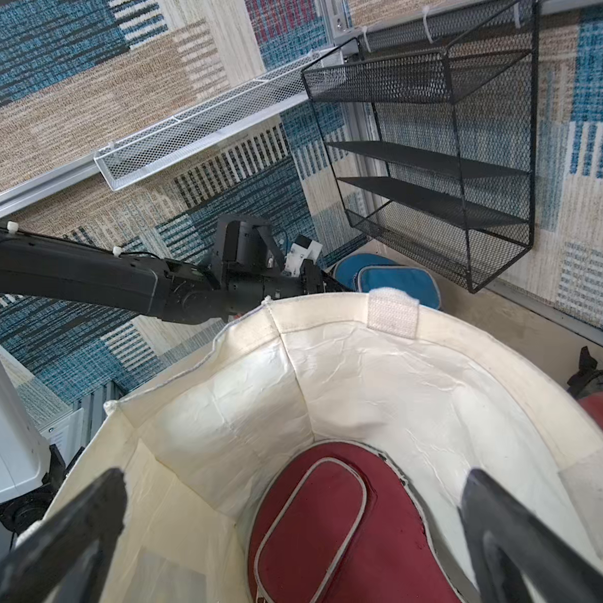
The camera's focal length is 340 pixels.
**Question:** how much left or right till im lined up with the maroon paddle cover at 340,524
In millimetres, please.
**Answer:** Right: 43 mm

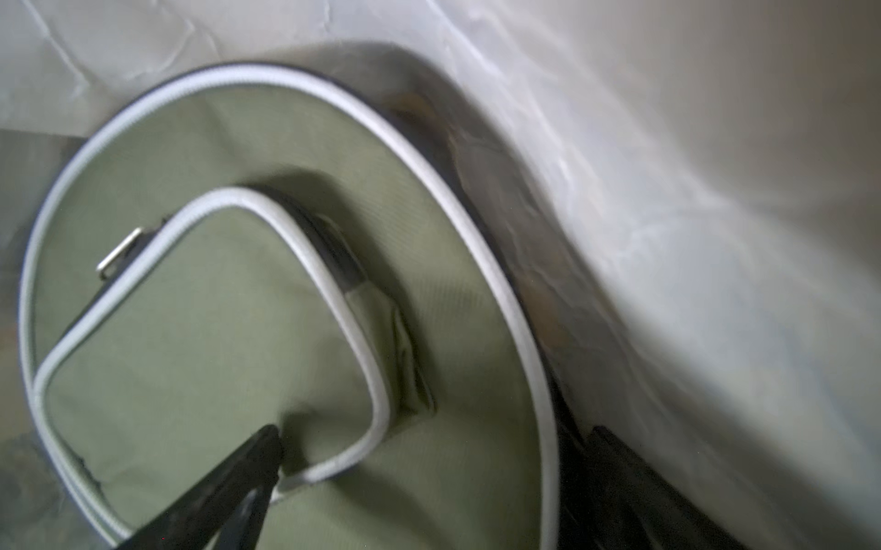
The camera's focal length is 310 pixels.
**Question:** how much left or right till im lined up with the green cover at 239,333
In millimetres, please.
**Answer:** Left: 63 mm

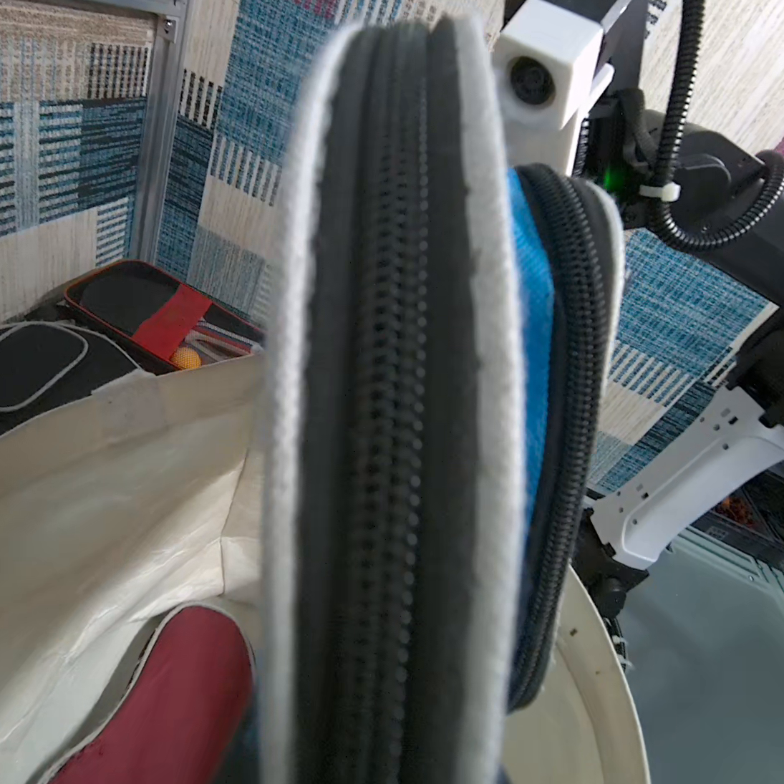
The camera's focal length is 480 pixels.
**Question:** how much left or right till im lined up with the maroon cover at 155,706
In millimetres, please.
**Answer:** Left: 132 mm

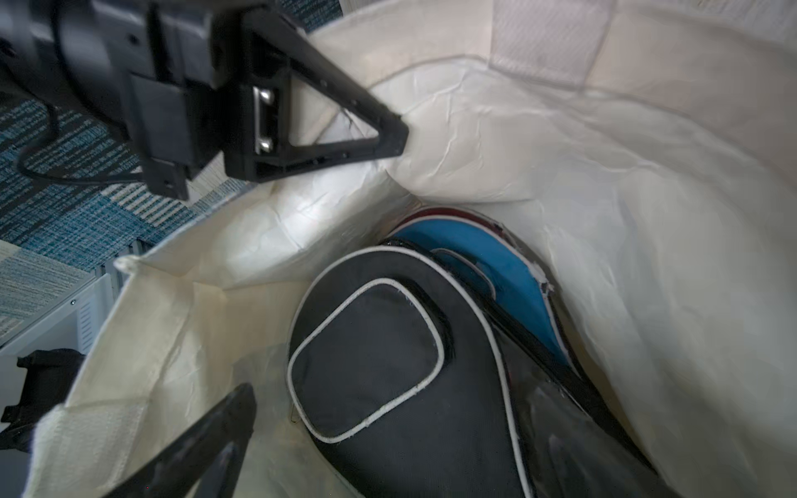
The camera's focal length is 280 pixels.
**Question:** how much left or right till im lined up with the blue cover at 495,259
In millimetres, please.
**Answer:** Right: 86 mm

